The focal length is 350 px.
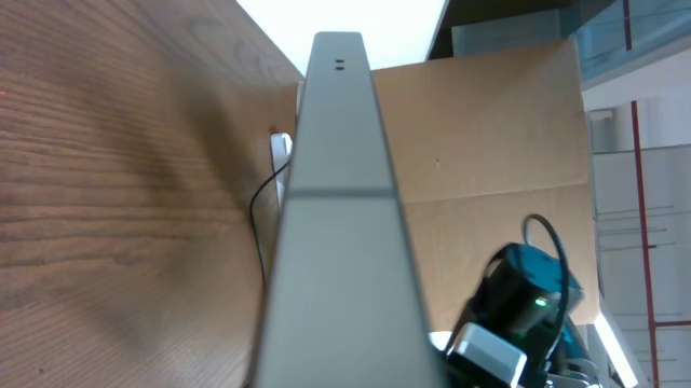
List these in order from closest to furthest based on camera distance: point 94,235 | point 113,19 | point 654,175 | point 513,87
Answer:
1. point 94,235
2. point 113,19
3. point 513,87
4. point 654,175

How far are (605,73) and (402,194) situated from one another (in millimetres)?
1420

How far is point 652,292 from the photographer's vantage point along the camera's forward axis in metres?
3.01

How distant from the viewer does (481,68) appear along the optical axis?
1034mm

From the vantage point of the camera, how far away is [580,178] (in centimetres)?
100.3

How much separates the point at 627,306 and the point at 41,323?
13.180 ft

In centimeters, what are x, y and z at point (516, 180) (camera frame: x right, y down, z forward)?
(49.7, -4.2, 103.2)

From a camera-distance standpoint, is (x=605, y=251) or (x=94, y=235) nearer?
(x=94, y=235)

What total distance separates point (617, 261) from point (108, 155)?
3874 mm

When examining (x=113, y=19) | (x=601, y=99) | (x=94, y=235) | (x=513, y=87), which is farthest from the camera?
(x=601, y=99)

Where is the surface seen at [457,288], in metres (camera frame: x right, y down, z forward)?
(0.336, 0.290, 1.082)

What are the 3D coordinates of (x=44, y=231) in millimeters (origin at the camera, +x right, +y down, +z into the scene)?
(-186, 22, 213)

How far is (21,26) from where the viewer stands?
0.21m

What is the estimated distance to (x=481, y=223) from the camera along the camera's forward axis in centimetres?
105.7

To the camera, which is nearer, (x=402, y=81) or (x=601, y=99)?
(x=402, y=81)

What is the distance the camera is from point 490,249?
3.477 ft

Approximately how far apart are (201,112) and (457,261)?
0.88 m

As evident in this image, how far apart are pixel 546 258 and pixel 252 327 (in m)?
0.38

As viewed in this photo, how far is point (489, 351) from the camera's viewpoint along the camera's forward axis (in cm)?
22.3

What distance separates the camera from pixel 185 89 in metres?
0.39

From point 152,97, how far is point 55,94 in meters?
0.10

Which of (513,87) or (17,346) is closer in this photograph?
(17,346)

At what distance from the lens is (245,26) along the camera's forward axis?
61.2cm
